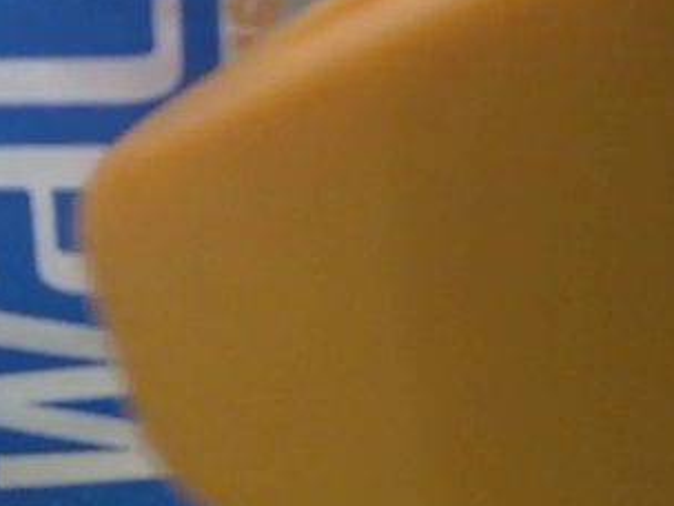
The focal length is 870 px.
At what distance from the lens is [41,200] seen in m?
0.047

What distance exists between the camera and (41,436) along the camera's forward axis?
0.166 feet

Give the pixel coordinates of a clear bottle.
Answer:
[21,116]

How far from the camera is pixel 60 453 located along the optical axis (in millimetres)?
51

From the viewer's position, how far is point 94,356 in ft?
0.162

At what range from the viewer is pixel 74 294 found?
1.90 inches

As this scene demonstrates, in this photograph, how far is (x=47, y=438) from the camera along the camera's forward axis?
51 millimetres

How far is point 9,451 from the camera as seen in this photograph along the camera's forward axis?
0.167 feet
